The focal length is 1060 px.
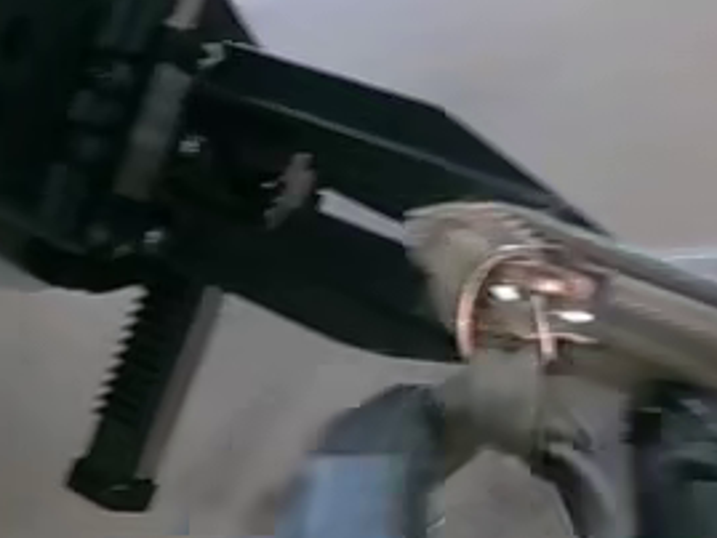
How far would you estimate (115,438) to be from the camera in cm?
16.6

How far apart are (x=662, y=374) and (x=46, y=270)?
104 millimetres

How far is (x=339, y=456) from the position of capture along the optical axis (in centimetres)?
8.0

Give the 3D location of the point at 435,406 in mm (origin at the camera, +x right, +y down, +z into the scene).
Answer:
(7, 12, 90)

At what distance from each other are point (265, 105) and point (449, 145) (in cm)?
2.6

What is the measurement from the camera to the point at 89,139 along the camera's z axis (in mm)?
149

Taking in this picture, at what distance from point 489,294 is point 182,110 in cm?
6.6

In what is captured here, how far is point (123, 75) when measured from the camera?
0.484 ft

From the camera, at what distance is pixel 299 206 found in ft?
0.488

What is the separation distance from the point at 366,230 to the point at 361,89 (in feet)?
0.066

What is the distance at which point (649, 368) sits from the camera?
0.313 ft

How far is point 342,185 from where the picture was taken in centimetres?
14.5

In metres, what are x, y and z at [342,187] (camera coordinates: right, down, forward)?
(-0.002, -0.011, 0.145)

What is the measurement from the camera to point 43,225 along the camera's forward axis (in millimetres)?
150

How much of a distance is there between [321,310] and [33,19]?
0.055m

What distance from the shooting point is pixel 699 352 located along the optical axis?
9.4 cm

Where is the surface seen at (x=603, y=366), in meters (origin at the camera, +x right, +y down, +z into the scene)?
(0.023, 0.009, 0.096)
